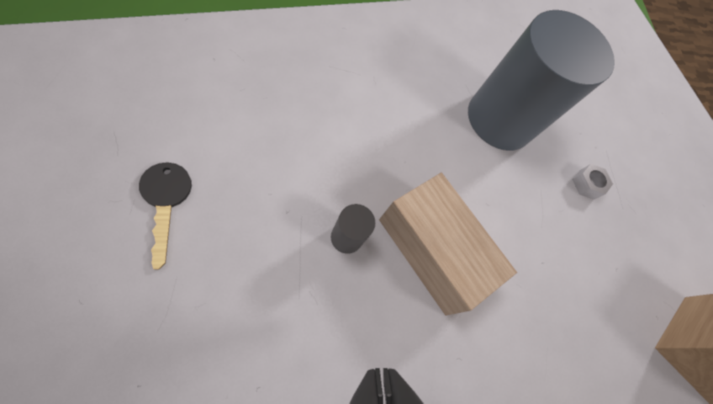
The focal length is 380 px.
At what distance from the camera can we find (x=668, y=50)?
1727 millimetres

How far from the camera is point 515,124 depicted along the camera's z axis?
0.749ft

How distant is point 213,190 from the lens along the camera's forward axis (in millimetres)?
207

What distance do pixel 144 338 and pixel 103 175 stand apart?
87 mm

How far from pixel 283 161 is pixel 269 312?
8.5cm

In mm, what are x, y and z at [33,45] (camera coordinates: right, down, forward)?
(-185, -90, 216)

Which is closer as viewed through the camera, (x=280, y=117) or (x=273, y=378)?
(x=273, y=378)

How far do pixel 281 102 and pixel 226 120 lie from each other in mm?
35

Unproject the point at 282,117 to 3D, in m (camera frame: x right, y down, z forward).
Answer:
(-0.045, -0.052, 0.231)

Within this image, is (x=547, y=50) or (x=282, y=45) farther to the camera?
(x=282, y=45)

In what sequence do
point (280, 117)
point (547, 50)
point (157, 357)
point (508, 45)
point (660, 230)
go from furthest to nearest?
point (508, 45) > point (660, 230) > point (280, 117) > point (547, 50) > point (157, 357)

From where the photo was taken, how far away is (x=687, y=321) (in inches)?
8.76

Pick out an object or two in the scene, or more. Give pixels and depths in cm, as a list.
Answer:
- key (164, 199): 19.7 cm
- block (446, 246): 18.8 cm
- cylinder (541, 79): 19.7 cm
- cap (352, 228): 18.3 cm
- nut (597, 179): 25.6 cm

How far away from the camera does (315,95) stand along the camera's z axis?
24.1cm

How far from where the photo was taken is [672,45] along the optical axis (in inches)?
68.60

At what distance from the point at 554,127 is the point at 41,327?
31.9 cm

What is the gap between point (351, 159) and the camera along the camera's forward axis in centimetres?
23.0

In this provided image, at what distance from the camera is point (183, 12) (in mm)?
245
